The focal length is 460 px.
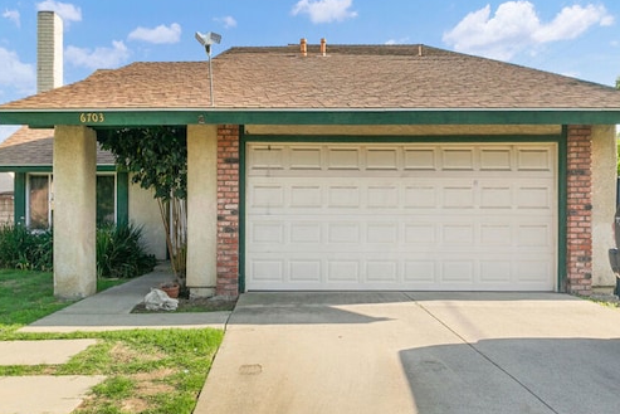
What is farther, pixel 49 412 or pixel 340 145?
pixel 340 145

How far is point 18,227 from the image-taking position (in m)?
10.3

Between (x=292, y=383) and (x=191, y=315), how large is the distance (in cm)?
263

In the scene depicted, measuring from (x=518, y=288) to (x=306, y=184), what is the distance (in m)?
3.77

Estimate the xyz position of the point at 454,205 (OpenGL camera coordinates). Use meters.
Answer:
(2.31, 0.03, -7.35)

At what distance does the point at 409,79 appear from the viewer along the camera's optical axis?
8.21 meters

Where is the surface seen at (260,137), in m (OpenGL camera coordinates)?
(-0.78, 1.10, -7.13)

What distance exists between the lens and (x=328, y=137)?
7.20 metres

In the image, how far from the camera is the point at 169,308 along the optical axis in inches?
249

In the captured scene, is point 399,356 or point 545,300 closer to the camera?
point 399,356

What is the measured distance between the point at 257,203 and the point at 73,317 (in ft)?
9.81

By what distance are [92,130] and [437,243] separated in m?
5.81

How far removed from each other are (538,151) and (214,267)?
17.9 ft

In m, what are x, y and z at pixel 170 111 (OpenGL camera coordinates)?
(-1.98, 1.36, -6.37)

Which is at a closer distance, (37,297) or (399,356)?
(399,356)

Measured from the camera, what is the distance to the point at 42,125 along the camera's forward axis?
21.6 feet

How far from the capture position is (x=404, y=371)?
404 centimetres

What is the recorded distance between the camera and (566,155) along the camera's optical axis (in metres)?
7.20

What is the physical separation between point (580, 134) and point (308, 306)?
4.97 meters

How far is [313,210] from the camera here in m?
7.27

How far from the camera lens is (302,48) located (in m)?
11.7

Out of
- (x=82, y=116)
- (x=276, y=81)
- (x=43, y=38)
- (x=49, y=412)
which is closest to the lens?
(x=49, y=412)

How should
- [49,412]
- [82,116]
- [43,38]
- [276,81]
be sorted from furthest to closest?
1. [43,38]
2. [276,81]
3. [82,116]
4. [49,412]
